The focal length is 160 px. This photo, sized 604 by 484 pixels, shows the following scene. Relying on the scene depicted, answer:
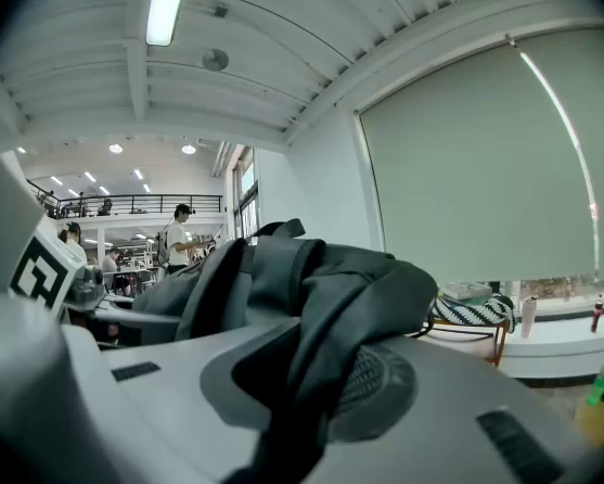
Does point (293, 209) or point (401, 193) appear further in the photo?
point (293, 209)

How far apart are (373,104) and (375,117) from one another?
167 millimetres

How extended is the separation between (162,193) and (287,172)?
5715mm

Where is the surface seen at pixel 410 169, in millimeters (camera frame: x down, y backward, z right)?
(-627, -1184, 939)

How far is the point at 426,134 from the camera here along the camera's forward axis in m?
1.006

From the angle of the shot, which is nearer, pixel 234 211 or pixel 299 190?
pixel 299 190

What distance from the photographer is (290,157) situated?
232.7 cm

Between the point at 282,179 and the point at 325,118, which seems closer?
the point at 325,118

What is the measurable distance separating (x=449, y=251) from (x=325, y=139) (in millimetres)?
1694

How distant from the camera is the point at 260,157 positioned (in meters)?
3.214

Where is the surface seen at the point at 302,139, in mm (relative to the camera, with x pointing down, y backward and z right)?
(-1432, -2057, -10)

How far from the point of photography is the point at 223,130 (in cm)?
172.5

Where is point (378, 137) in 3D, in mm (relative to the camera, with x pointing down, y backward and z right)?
(-1055, -1373, 767)

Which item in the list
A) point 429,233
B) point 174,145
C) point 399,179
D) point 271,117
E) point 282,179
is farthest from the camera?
point 174,145

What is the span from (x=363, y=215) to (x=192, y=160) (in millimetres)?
7249

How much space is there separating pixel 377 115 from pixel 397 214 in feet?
3.492

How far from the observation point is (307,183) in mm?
2042

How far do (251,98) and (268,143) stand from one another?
678 mm

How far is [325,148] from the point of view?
67.75 inches

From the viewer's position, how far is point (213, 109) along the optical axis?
1.550 metres

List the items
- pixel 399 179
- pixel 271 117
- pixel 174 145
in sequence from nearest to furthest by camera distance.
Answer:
pixel 399 179, pixel 271 117, pixel 174 145

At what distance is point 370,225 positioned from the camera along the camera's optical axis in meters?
1.376

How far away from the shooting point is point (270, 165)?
286.9 cm
